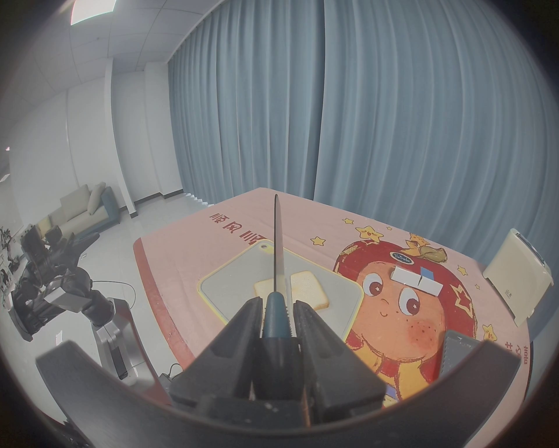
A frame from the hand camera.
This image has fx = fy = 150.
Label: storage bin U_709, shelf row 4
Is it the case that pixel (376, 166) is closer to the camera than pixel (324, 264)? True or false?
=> False.
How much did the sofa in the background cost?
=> The photo doesn't show what the sofa cost, so I can't tell.
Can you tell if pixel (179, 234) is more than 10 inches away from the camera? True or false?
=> True.
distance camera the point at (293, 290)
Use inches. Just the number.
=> 9.4
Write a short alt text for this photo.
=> A robot gripper holds a knife over a cutting board on a table with a pink cartoon-print cover.
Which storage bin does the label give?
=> Bin U_709
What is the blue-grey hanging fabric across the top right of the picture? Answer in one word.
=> Curtain
